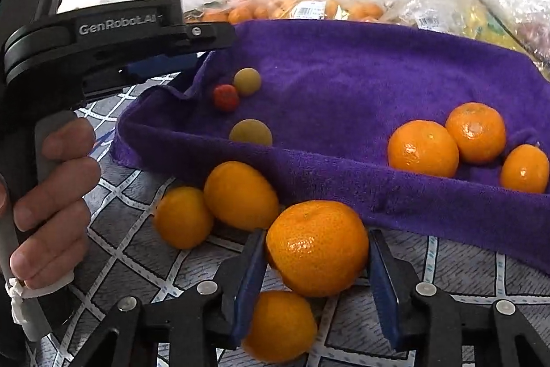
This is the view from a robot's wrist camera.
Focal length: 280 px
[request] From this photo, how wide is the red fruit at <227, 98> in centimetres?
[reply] Roughly 2.2 centimetres
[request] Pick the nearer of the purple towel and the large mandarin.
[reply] The large mandarin
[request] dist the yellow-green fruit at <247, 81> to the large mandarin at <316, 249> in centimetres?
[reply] Roughly 17.0 centimetres
